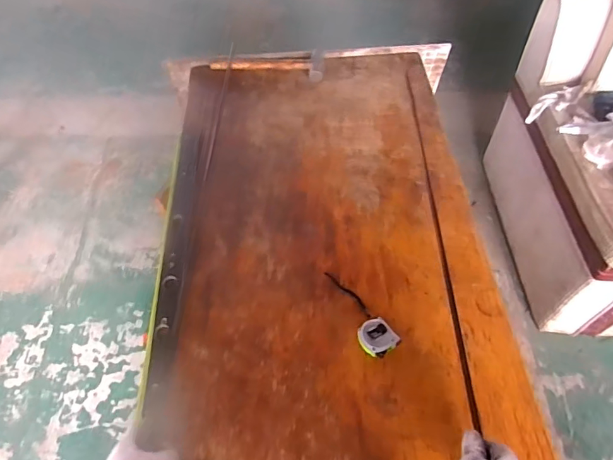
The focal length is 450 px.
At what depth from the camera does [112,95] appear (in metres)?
2.553

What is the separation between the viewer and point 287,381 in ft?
2.509

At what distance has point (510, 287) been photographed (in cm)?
177.8

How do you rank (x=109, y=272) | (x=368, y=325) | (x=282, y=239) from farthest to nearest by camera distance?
1. (x=109, y=272)
2. (x=282, y=239)
3. (x=368, y=325)

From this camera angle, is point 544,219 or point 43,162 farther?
point 43,162

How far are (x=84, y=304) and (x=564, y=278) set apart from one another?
5.554ft

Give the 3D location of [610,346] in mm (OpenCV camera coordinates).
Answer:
(1062, 409, 1672)

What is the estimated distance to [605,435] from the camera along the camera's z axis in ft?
4.898

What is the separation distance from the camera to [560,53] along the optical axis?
153.9cm

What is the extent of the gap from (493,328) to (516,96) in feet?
3.973

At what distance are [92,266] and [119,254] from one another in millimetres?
114

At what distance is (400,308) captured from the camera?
841 millimetres

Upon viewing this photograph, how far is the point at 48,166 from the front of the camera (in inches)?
80.42

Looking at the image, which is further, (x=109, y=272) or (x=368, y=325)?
(x=109, y=272)

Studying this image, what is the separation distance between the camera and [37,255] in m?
1.822

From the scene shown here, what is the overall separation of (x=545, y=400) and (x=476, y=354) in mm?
968

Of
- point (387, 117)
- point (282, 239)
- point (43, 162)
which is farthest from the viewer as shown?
point (43, 162)

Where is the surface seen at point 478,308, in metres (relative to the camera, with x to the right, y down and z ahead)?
(0.306, 0.141, 0.835)

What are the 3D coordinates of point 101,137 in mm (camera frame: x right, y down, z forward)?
(-1031, -464, 2213)

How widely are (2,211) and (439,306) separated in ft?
6.428

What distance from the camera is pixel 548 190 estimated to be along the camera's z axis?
5.176 feet

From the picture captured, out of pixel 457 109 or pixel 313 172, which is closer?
pixel 313 172

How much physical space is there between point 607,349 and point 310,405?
4.577 ft
